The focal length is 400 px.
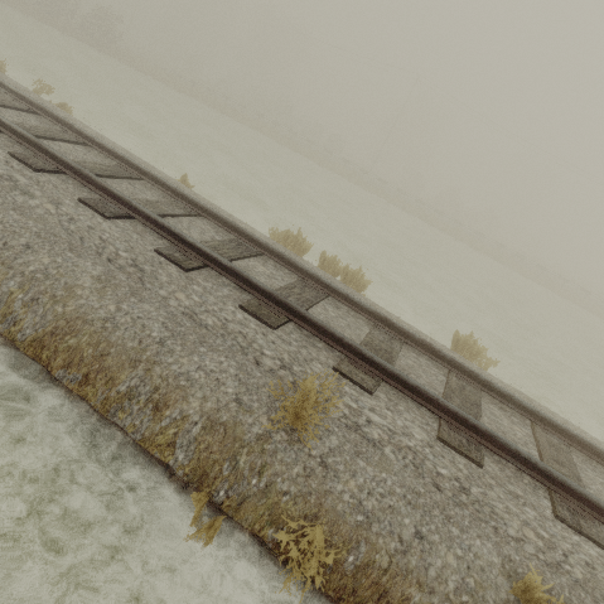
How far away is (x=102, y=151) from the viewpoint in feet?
26.3

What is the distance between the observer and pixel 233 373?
13.9ft

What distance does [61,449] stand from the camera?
3.78 metres

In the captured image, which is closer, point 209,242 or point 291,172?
point 209,242

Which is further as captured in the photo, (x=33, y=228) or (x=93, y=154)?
(x=93, y=154)

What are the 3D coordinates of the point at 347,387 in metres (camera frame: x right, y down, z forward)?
(0.53, 0.98, 4.61)

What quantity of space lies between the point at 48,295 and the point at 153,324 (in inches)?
41.3

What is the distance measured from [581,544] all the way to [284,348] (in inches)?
145

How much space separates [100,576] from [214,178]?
1479 centimetres

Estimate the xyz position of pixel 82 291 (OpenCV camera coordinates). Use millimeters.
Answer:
(-2294, -112, 4453)

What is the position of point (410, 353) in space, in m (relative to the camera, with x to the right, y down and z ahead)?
(1.71, 0.80, 6.21)

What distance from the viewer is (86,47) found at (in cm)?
3281

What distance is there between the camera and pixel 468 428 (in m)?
4.75

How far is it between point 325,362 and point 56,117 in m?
7.61

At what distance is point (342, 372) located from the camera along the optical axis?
475cm

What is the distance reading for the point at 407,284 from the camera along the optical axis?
49.5ft

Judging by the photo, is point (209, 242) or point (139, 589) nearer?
point (139, 589)

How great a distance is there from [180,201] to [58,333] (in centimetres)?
401

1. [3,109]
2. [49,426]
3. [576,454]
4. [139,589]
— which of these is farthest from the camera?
[3,109]

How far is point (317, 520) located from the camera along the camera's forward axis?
3400 mm

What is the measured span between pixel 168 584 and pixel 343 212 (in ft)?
66.8

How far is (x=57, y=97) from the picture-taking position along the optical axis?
1610 centimetres

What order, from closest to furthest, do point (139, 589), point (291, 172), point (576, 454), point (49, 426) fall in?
point (139, 589) → point (49, 426) → point (576, 454) → point (291, 172)
